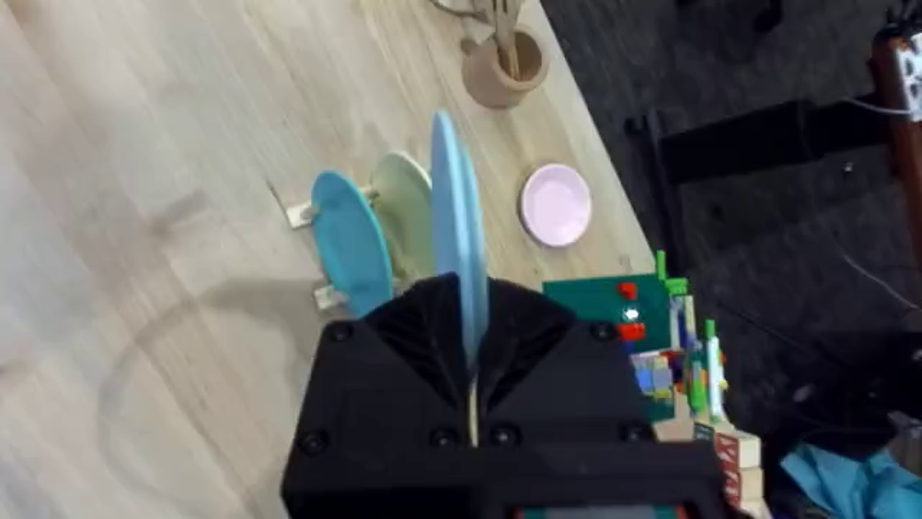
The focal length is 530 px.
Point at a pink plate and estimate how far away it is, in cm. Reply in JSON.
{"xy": [555, 201], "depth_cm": 51.8}
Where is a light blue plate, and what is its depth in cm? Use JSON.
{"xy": [347, 229], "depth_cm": 36.8}
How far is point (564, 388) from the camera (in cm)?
12.7
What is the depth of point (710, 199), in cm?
179.5
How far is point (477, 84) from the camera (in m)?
0.471
